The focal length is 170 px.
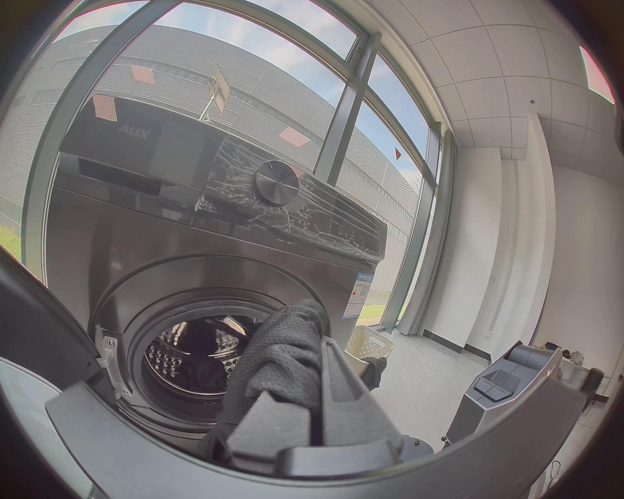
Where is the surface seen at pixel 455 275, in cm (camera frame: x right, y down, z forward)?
(182.2, 33.2, 172.8)

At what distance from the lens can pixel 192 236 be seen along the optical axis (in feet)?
0.562

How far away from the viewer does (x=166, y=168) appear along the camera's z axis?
5.27 inches

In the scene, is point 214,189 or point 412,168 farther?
point 412,168

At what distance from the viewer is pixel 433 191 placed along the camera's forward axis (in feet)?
5.829

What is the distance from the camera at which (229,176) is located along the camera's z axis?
0.178m

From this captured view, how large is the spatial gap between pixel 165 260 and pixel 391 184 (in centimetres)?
173.5

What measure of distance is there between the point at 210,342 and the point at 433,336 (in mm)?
2503

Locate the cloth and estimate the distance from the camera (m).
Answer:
[279,358], 0.056 m

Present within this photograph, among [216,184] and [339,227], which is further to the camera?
[339,227]

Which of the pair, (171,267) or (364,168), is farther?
(364,168)

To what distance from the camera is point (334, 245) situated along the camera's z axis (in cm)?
28.7

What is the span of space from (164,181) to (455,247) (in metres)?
2.593

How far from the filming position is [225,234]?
0.192 metres

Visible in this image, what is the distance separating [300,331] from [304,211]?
196 mm

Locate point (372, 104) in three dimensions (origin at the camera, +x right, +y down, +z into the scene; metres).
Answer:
(0.500, -1.206, 1.082)

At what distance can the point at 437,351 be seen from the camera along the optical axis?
58.48 inches

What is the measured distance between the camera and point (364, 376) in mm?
576
